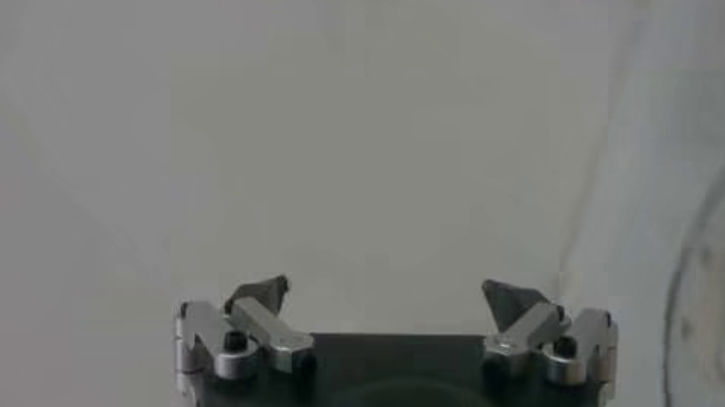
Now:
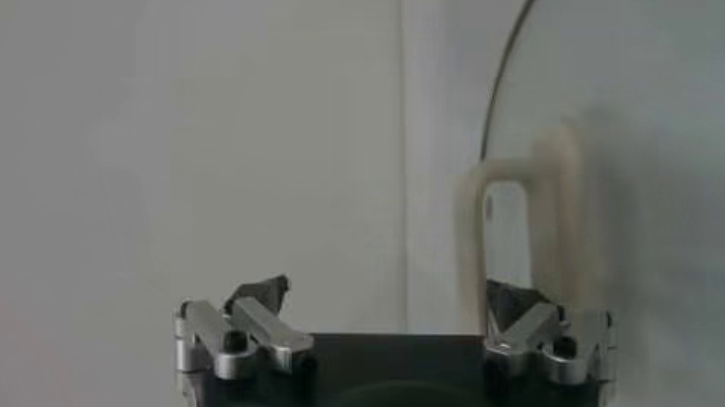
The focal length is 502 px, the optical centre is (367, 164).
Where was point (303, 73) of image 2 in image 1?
[528, 86]
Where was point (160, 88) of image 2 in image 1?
[407, 66]
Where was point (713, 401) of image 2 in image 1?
out of view
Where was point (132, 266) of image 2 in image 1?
[340, 201]
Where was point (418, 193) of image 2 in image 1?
[604, 219]
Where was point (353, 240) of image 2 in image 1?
[524, 240]
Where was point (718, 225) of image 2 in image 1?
out of view
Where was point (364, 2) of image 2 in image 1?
[601, 38]
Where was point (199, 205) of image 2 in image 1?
[407, 169]
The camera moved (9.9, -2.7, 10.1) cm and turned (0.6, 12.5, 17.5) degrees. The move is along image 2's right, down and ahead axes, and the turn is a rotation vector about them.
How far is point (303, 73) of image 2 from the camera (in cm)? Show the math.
Match in image 1: (528, 86)
Lens distortion: small
Corrected for the turn = (528, 86) rotated by (-0.6, -12.5, -17.5) degrees = (386, 67)
Parallax in x = 386 - 303 = 83 px
Pixels from centre = 386 - 367 = 19 px
Depth = (focal length · move right - pixels from centre · move ahead) / parallax = (502 · 9.9 - 19 · 10.1) / 83 = (4969.8 - 191.9) / 83 = 4777.9 / 83 = 57.6 cm
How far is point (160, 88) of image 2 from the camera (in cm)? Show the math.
Match in image 1: (407, 66)
Lens distortion: small
Corrected for the turn = (407, 66) rotated by (-0.6, -12.5, -17.5) degrees = (268, 79)
Parallax in x = 268 - 160 = 108 px
Pixels from centre = 268 - 367 = -99 px
Depth = (focal length · move right - pixels from centre · move ahead) / parallax = (502 · 9.9 - (-99) · 10.1) / 108 = (4969.8 - (-999.9)) / 108 = 5969.7 / 108 = 55.3 cm
